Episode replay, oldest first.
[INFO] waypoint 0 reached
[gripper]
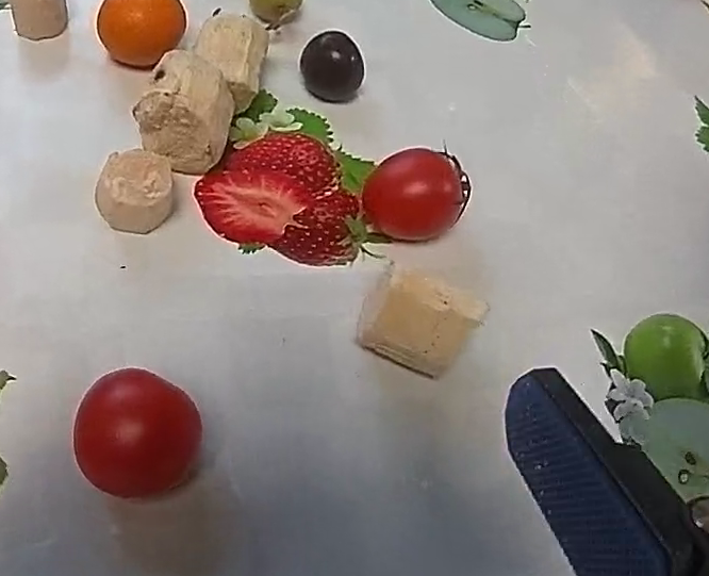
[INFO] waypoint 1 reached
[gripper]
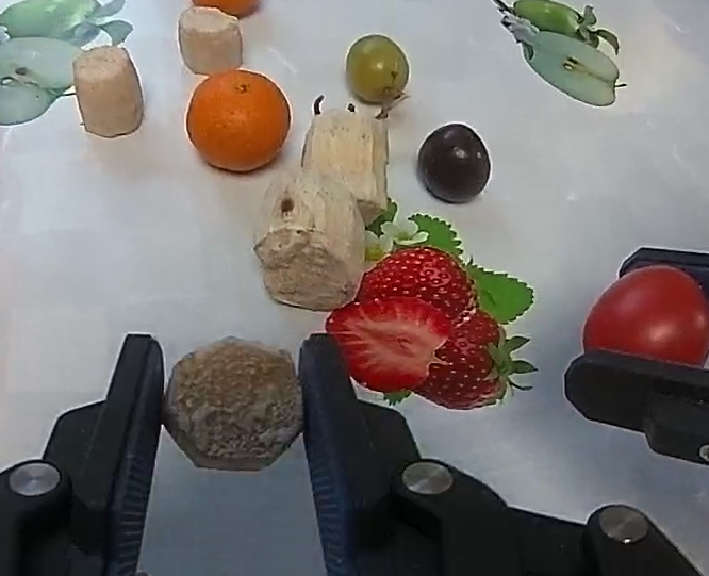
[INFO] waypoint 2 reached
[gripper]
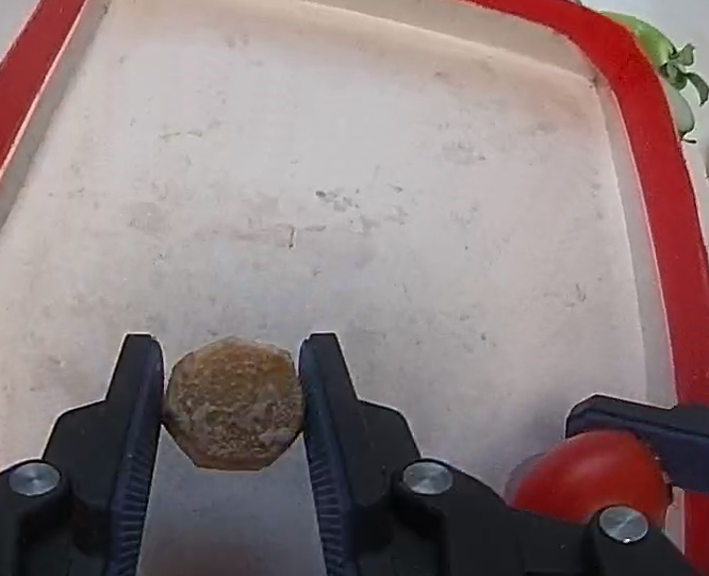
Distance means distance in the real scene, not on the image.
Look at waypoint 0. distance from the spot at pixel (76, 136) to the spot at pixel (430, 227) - 133 millimetres
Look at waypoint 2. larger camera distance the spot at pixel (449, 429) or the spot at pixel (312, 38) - the spot at pixel (312, 38)
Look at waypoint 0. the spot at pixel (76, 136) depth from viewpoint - 222 millimetres
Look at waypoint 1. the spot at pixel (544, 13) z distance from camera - 340 millimetres
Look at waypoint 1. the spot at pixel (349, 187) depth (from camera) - 208 millimetres
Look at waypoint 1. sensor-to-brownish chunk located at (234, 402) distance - 111 millimetres
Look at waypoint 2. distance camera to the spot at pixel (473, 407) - 171 millimetres
